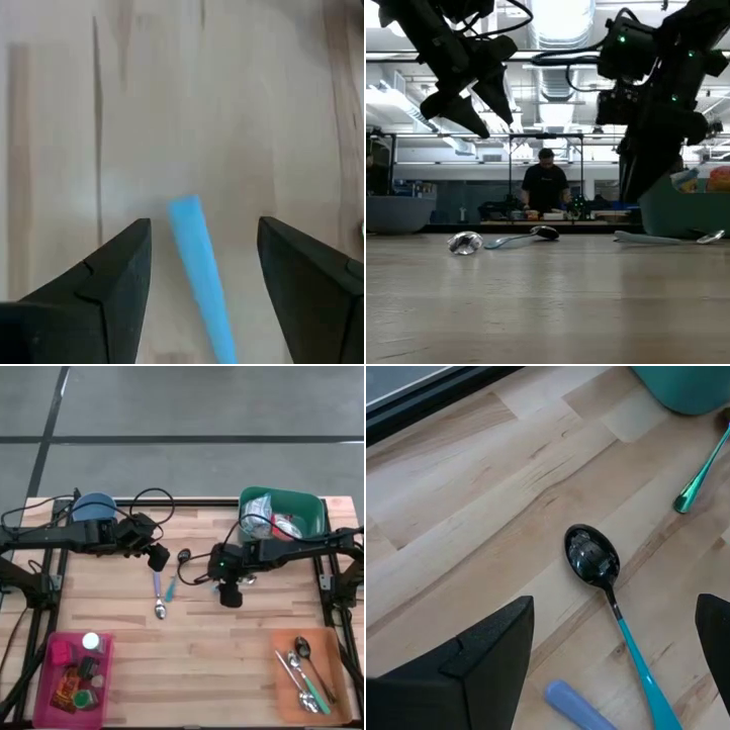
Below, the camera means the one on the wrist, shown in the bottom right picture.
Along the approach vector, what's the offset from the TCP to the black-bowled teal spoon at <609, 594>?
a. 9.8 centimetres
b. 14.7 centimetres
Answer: b
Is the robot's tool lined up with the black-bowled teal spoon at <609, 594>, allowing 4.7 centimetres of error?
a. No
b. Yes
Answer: a
